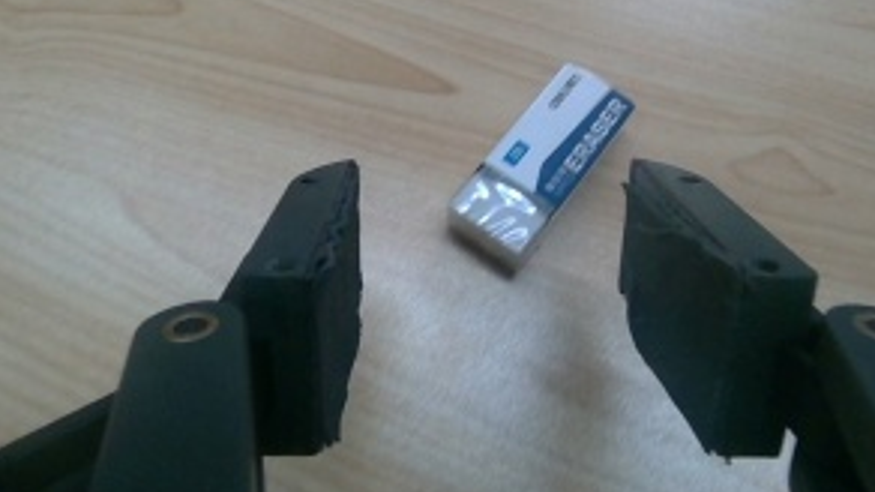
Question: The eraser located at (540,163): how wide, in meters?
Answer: 0.017 meters

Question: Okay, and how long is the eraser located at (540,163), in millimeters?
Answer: 44 millimeters

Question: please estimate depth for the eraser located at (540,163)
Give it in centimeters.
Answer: 12.9 centimeters

